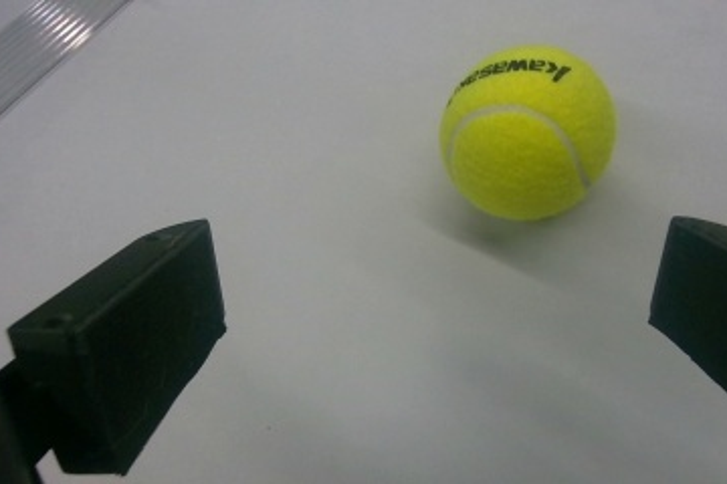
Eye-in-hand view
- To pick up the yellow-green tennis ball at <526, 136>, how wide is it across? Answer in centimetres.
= 6.1
